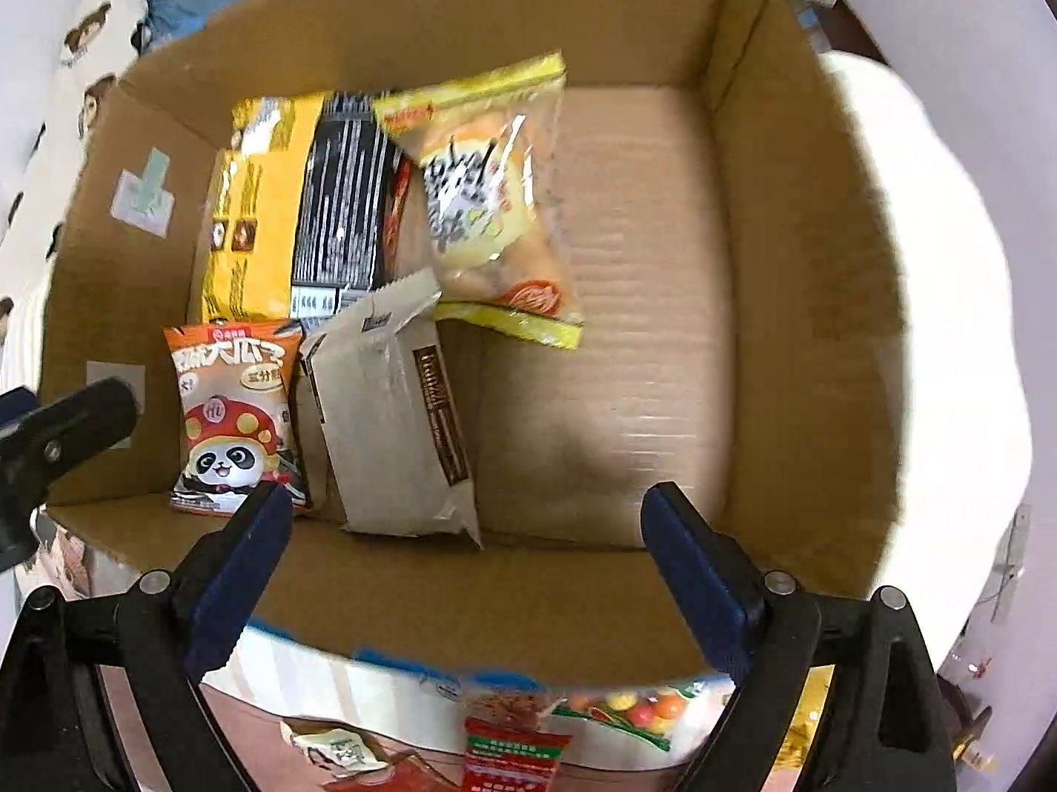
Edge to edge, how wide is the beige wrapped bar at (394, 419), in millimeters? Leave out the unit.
55
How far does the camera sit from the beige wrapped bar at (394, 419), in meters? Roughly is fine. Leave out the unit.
0.17
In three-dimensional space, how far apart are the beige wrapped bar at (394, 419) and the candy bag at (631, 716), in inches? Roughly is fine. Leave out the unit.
7
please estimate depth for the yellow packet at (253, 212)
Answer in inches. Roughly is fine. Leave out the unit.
8
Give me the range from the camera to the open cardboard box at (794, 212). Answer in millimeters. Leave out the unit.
120
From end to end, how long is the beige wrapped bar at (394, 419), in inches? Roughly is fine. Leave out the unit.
4
